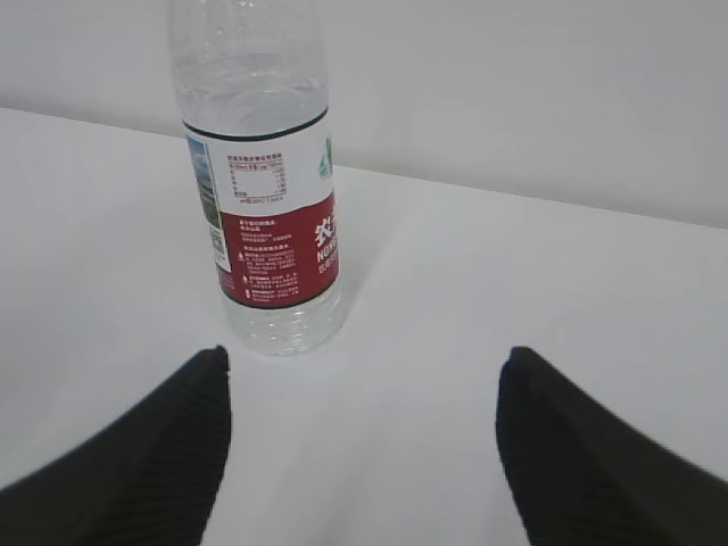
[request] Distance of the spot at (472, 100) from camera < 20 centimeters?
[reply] no
